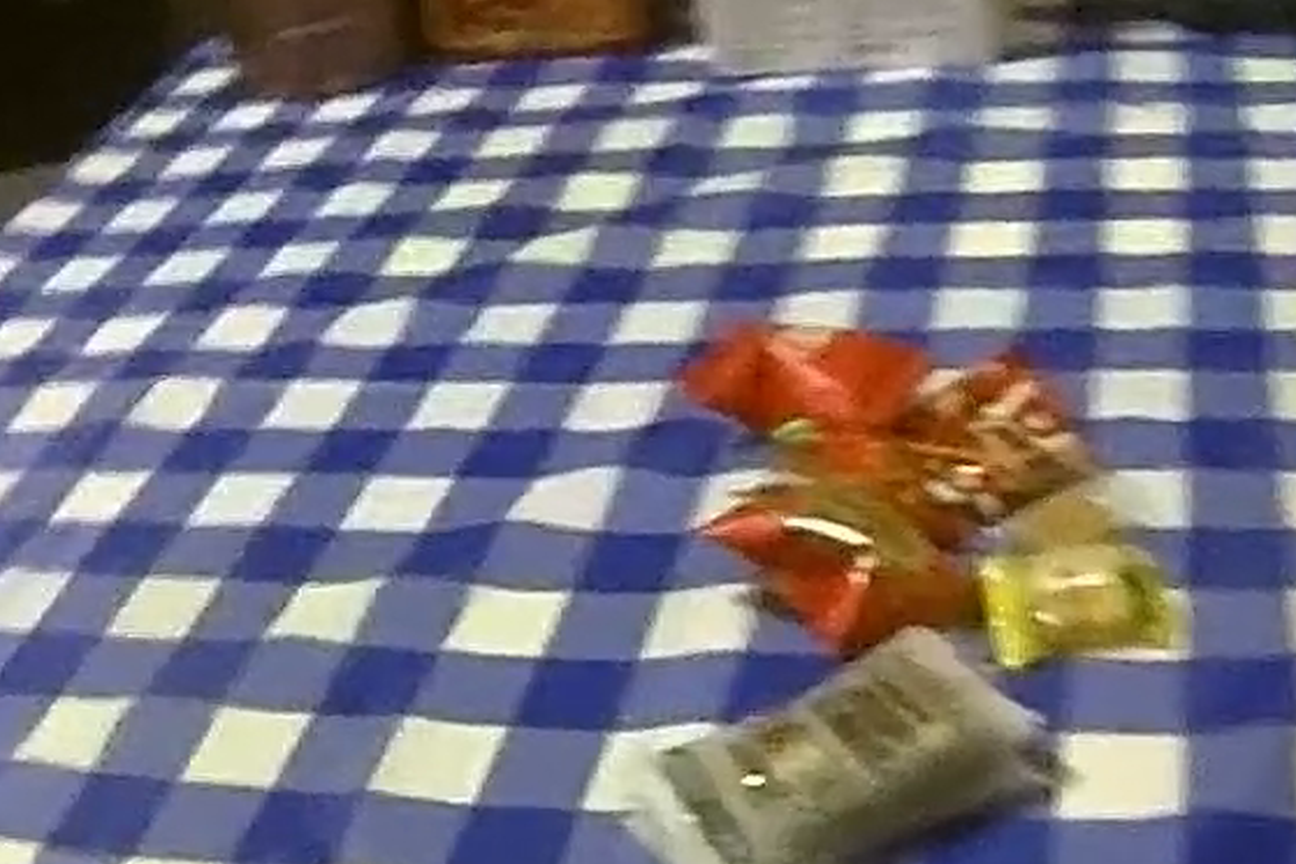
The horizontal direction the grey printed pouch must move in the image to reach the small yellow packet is right.
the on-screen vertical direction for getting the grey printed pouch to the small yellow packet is up
